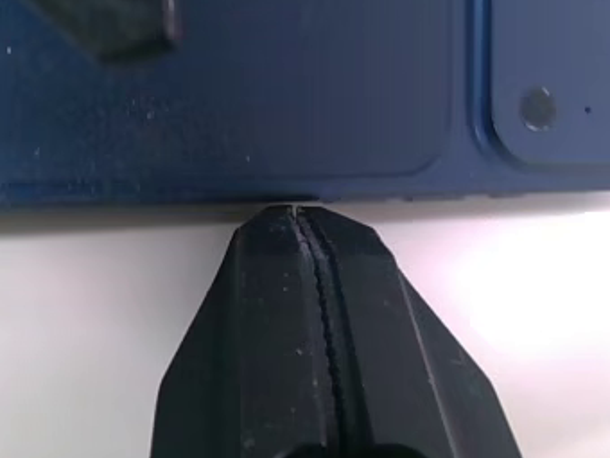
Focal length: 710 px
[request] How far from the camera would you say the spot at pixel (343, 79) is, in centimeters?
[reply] 10.3 cm.
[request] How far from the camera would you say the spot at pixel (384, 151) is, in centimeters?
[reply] 10.7 cm.
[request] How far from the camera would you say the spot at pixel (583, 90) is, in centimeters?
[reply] 12.4 cm.
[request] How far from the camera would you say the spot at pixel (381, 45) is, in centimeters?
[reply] 10.7 cm.
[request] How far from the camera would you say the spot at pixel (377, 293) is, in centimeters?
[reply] 7.2 cm.
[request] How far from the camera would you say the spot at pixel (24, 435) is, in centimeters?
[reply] 9.4 cm.
